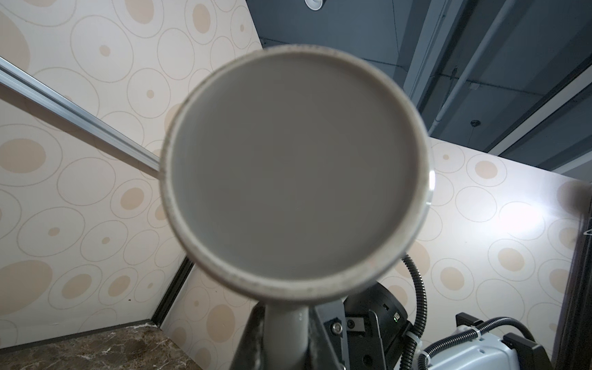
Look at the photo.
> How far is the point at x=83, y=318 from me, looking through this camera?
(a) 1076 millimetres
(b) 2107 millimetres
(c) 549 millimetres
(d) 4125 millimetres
(c)
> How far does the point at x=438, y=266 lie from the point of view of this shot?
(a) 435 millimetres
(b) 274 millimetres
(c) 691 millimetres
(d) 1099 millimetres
(c)
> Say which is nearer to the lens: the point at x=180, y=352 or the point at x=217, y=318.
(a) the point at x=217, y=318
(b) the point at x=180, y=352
(b)
